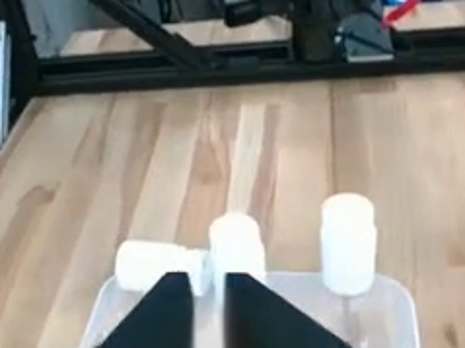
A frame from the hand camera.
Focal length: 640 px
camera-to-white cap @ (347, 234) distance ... 18 inches
